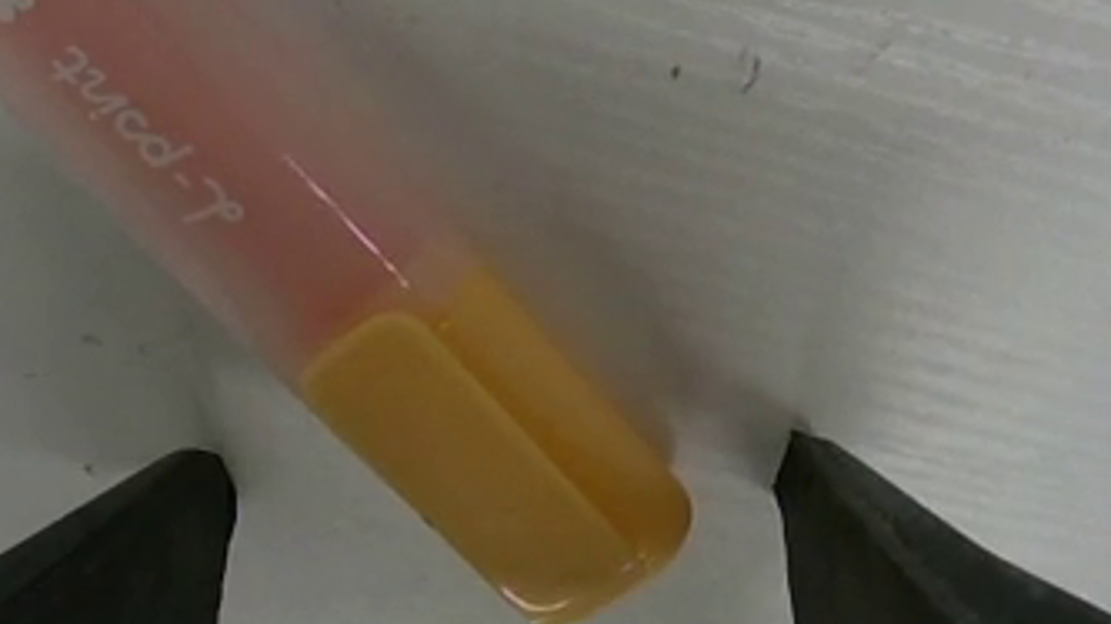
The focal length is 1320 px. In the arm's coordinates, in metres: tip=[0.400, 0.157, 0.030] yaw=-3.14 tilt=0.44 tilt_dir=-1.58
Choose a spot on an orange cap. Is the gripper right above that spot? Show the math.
Orange cap: pixel (495, 445)
Where the gripper would land: (503, 473)
Gap right in the picture ≈ 0.000 m
Gap up in the picture ≈ 0.010 m
Picture right, in the arm's axes = (cos(yaw), sin(yaw)) = (cos(-3.14), sin(-3.14)) = (-1.000, -0.002)
Picture up, in the arm's axes = (-sin(yaw), cos(yaw)) = (0.002, -1.000)
Move = gap right · picture right + gap up · picture up = 0.000 · (-1.000, -0.002) + 0.010 · (0.002, -1.000) = (0.000, -0.010) m
New position = tip + move = (0.400, 0.157) + (0.000, -0.010) = (0.400, 0.147) m
Length of the move = √(0.000² + (-0.010)²) = 0.010 m
Lined up (within 0.02 m)? 0.010 < 0.02, so yes
